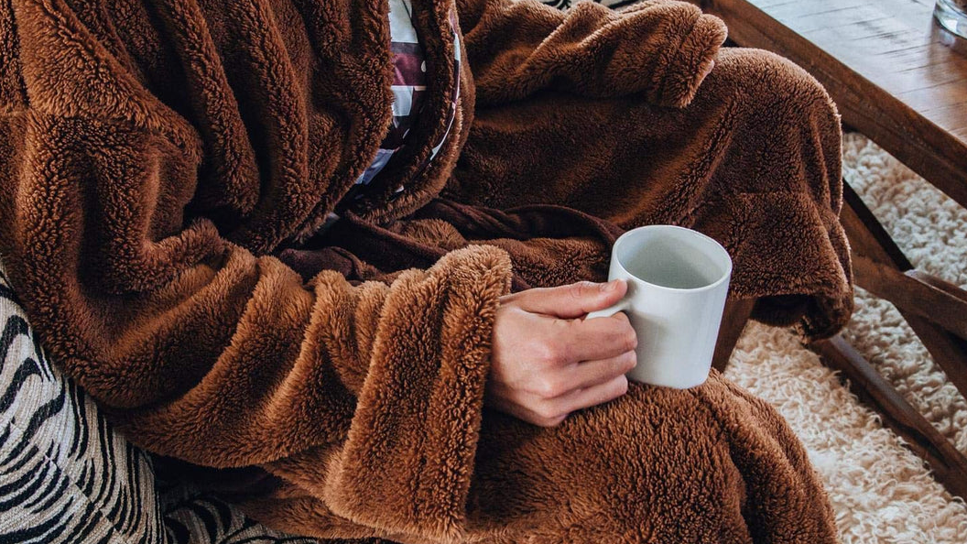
Seen from the camera, the white ceramic mug located at (670, 300) lies at a depth of 82.9 centimeters.
The camera sees the spot at pixel (34, 399) at a depth of 80.3 centimeters.
In this image, the depth of the spot at pixel (261, 406) is roughly 88.8 centimeters.
